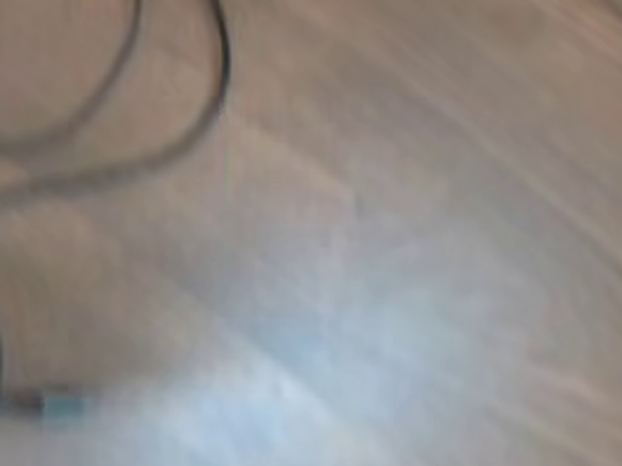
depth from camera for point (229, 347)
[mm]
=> 488
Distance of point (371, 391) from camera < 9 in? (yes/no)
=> no
